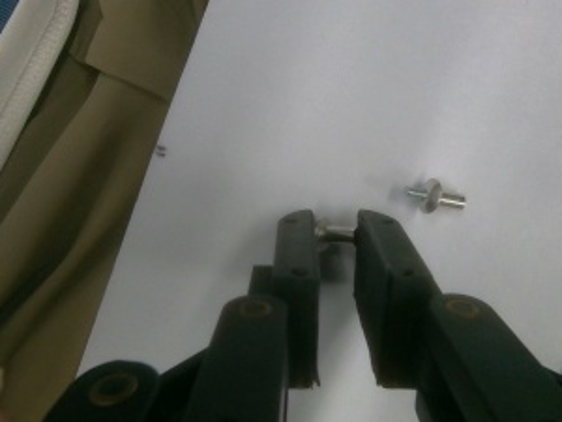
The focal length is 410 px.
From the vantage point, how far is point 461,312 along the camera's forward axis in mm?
67

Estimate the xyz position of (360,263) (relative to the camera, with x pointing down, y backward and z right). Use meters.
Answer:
(0.012, -0.089, 0.018)

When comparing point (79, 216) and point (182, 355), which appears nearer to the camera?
point (182, 355)

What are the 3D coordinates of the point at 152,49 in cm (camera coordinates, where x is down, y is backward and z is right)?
(-5.3, -13.5, -4.2)

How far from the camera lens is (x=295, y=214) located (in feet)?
0.356

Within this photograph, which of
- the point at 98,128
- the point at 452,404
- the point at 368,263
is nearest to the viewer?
the point at 452,404

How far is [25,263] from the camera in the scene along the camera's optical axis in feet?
0.493

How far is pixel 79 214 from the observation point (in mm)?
149

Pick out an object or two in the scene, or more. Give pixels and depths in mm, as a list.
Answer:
- small bolt [332, 231]: 99 mm

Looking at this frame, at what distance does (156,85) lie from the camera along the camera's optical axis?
13.6 centimetres

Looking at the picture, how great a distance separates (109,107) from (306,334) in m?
0.104

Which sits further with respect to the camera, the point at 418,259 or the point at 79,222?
the point at 79,222

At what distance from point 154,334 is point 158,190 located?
4.1 cm

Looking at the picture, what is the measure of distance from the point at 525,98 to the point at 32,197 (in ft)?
0.513

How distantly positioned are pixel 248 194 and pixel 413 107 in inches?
1.93

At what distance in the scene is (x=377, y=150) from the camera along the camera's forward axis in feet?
0.352

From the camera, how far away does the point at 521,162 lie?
4.16 inches

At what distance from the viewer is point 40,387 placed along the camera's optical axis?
0.539 ft
